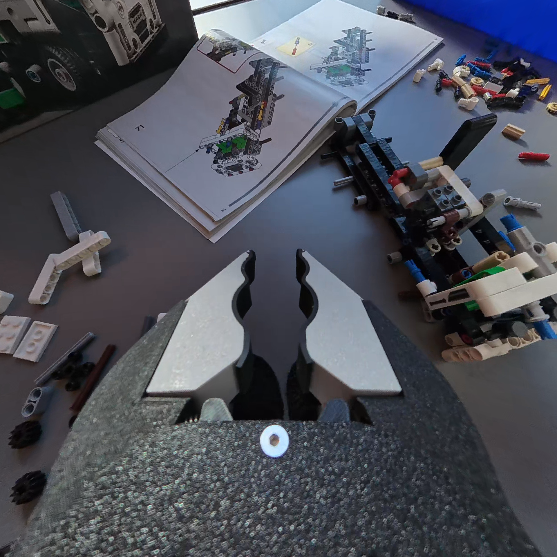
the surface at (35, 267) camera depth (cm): 17.9
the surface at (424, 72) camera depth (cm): 25.8
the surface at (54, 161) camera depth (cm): 22.2
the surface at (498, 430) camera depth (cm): 13.3
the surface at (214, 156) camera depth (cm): 21.5
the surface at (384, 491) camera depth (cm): 4.3
